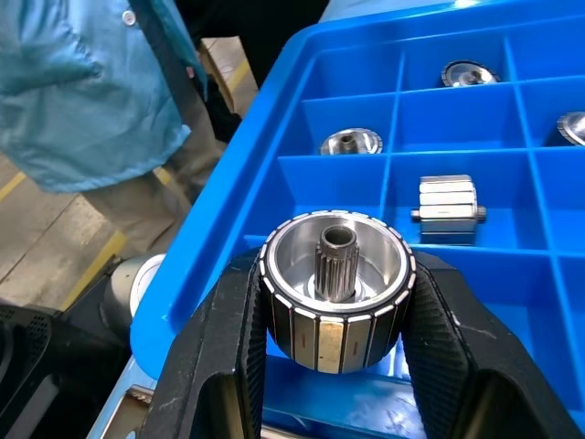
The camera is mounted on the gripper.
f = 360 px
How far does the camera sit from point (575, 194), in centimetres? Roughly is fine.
Roughly 14 centimetres from the viewpoint.
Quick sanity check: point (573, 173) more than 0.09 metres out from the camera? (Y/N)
Y
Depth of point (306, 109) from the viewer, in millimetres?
Its depth is about 199 millimetres.
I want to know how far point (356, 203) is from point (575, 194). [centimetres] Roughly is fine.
approx 9 centimetres
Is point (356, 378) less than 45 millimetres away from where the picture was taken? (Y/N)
N
